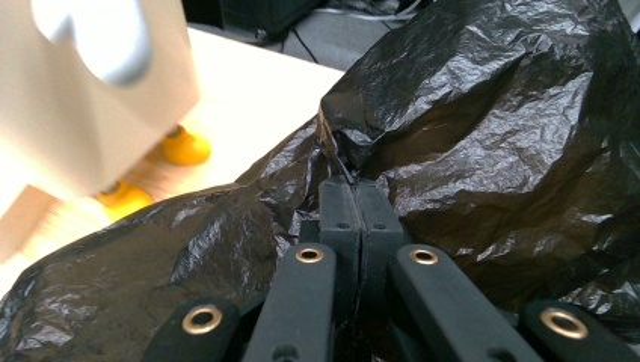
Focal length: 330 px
Operator: Determine whether the black bag at (483, 113) is located at a distance greater than 4.7 centimeters from the camera. (yes/no)
Robot: yes
Operator: checking depth order, the point at (91, 190) or the point at (280, 79) nearer the camera? Answer in a sentence.
Robot: The nearer one is the point at (91, 190).
Operator: camera distance: the point at (163, 74) less than the point at (456, 220)? (yes/no)
Robot: no
Operator: How much extra distance from the camera does the point at (67, 144) have compared with the point at (421, 168)? (in cm) Tell me briefly.
Robot: Just about 7.2 centimeters.
Operator: What's the z-distance of the point at (186, 33) from the camera? (in cm) Answer in a sentence.
Robot: It's 23.5 centimeters away.
Operator: How far is the black bag at (483, 113) from the point at (163, 74)? (in cm) Tell me briefly.
Robot: Roughly 20.4 centimeters.
Operator: Straight-line distance, the point at (421, 168) to the point at (67, 144)? (in cm) Answer in a sentence.
Robot: I get 19.2 centimeters.
